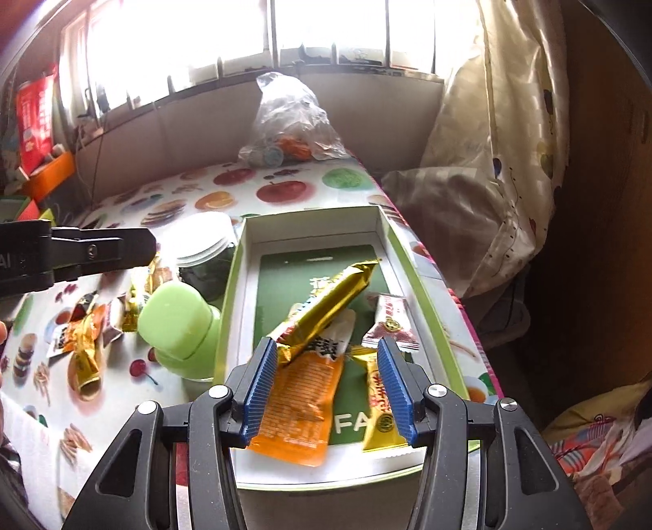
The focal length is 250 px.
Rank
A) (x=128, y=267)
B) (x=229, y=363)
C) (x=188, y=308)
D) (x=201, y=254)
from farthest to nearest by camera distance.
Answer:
1. (x=201, y=254)
2. (x=229, y=363)
3. (x=188, y=308)
4. (x=128, y=267)

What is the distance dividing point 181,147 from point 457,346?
702mm

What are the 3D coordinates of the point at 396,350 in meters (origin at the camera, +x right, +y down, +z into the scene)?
(0.031, 0.031, 0.102)

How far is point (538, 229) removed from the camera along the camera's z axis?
0.381 m

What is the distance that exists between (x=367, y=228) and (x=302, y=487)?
251mm

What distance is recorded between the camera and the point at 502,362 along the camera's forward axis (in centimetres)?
61.7

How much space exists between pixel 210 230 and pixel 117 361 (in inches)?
6.31

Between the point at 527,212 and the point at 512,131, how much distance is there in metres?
0.172

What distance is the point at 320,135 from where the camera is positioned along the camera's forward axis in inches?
15.84

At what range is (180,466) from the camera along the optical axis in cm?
11.5

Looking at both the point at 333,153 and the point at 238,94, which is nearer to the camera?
the point at 333,153

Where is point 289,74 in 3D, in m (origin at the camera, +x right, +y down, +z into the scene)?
(-0.083, -0.480, 0.446)

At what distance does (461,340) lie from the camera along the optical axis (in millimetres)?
179

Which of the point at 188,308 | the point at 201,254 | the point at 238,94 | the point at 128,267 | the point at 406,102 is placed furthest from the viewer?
the point at 406,102

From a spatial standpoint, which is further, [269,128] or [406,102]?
[406,102]

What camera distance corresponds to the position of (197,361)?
0.456 feet

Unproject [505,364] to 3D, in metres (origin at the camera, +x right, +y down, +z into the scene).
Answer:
(0.573, 0.275, 0.611)

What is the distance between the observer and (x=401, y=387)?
0.261 ft

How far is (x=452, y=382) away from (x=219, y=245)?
0.199 meters

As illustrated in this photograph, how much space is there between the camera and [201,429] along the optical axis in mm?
57

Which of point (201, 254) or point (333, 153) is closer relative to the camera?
point (201, 254)

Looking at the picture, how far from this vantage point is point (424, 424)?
2.56 inches

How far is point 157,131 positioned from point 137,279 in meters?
0.518
